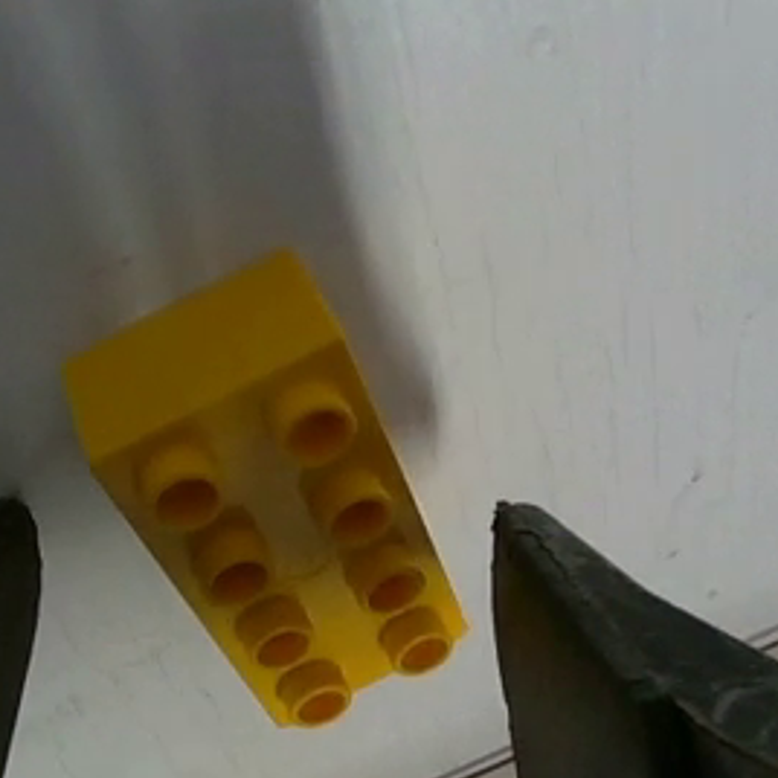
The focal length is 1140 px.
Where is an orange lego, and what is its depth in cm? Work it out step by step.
Location: (227, 428)
Endpoints: (157, 559), (391, 442)
Size in pixels = √((391 − 157)² + (559 − 442)²) = 262 px
Real size ≈ 3.1 cm
Distance = focal length × real size ÷ size in pixels = 1140 × 3.1 ÷ 262 = 13.5 cm
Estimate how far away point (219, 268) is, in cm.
13.7
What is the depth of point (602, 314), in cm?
16.3
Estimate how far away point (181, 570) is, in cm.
13.8
